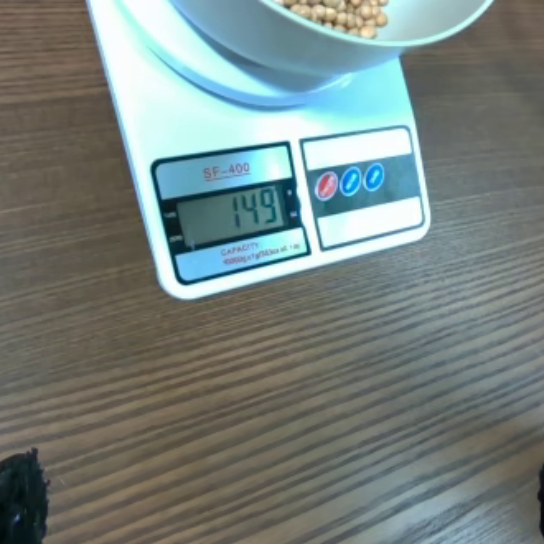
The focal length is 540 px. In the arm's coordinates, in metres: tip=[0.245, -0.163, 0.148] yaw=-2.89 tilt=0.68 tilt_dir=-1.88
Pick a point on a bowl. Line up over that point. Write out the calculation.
Bowl: at (251, 25)
Going straight down, the gripper lands at: (162, 406)
Error right in the image ~ 0.013 m
Error up in the image ~ 0.137 m
Image right, in the arm's axes = (cos(yaw), sin(yaw)) = (cos(-2.89), sin(-2.89)) = (-0.969, -0.249)
Image up, in the arm's axes = (-sin(yaw), cos(yaw)) = (0.249, -0.969)
Move = error right * image right + error up * image up = 0.013 * (-0.969, -0.249) + 0.137 * (0.249, -0.969) = (0.022, -0.136) m
Goal = tip + move = (0.245, -0.163) + (0.022, -0.136) = (0.267, -0.299) m
Distance to move = sqrt(0.022**2 + (-0.136)**2) = 0.138 m
Lined up before the move (within 0.02 m)? 0.138 >= 0.02, so no
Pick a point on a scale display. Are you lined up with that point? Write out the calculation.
Scale display: at (233, 215)
Going straight down, the gripper lands at: (162, 406)
Error right in the image ~ 0.026 m
Error up in the image ~ 0.087 m
Image right, in the arm's axes = (cos(yaw), sin(yaw)) = (cos(-2.89), sin(-2.89)) = (-0.969, -0.249)
Image up, in the arm's axes = (-sin(yaw), cos(yaw)) = (0.249, -0.969)
Move = error right * image right + error up * image up = 0.026 * (-0.969, -0.249) + 0.087 * (0.249, -0.969) = (-0.004, -0.091) m
Goal = tip + move = (0.245, -0.163) + (-0.004, -0.091) = (0.241, -0.254) m
Distance to move = sqrt((-0.004)**2 + (-0.091)**2) = 0.091 m
Lined up (within 0.02 m)? 0.091 >= 0.02, so no
